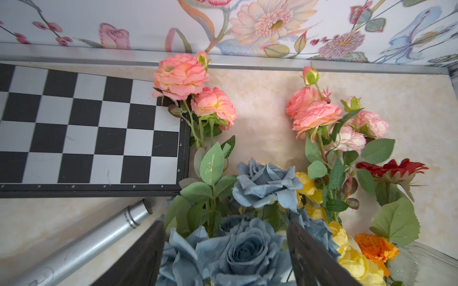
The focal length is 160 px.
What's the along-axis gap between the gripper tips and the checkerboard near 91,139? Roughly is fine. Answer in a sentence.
Projected onto the approach axis, the distance from the fingertips to the checkerboard near 91,139 comes to 13 centimeters.
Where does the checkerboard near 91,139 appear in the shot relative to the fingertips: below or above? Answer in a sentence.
In the shot, the checkerboard near 91,139 is above the fingertips.
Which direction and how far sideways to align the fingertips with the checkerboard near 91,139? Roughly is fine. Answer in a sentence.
For the fingers to line up with the checkerboard near 91,139, the hand should shift 18 centimeters left.
